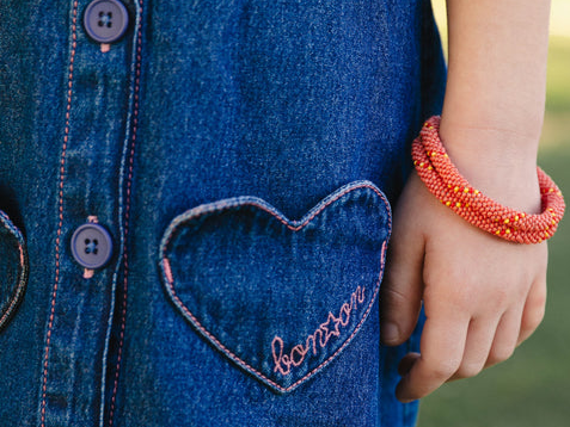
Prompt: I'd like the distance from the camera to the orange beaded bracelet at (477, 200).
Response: About 75.5 centimeters

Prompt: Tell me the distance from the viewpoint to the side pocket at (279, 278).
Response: About 71.4 centimeters

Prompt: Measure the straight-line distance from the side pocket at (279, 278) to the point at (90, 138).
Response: About 8.7 centimeters

